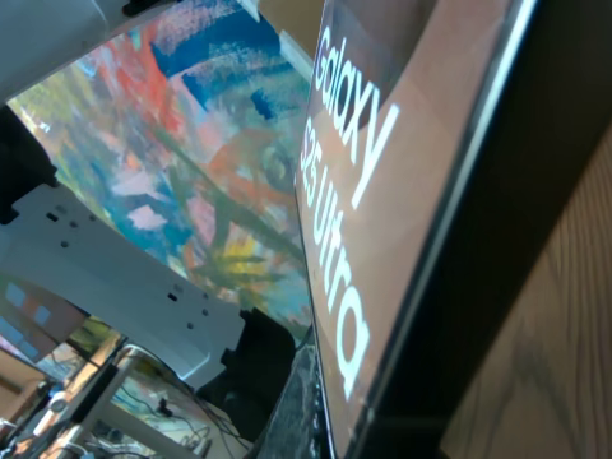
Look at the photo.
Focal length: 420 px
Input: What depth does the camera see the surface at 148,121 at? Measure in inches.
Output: 39.9 in
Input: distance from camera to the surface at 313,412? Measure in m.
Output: 0.068 m
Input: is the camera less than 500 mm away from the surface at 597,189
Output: yes
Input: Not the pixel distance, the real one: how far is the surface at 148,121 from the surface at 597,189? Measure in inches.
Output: 37.0 in
